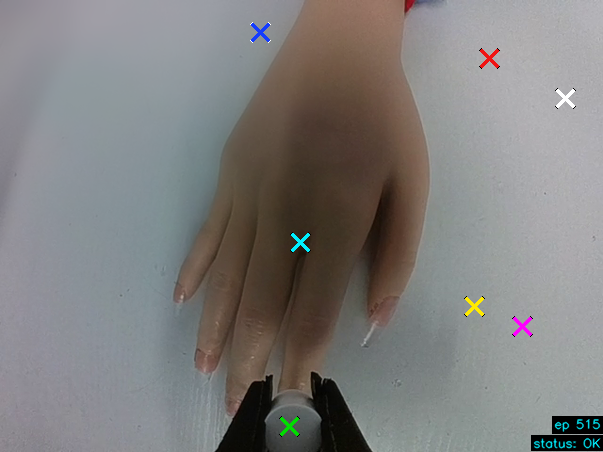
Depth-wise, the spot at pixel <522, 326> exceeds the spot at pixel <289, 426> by 4.8 cm.
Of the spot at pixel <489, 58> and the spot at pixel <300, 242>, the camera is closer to the spot at pixel <300, 242>.
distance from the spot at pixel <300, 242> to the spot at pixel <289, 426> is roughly 6.3 cm
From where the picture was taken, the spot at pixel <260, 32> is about 16.9 cm away.
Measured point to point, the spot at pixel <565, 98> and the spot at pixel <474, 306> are 13.4 cm apart.
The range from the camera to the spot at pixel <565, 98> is 13.1 cm.
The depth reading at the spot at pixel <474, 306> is 12.5 cm.
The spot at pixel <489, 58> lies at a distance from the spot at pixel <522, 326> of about 14.2 cm.
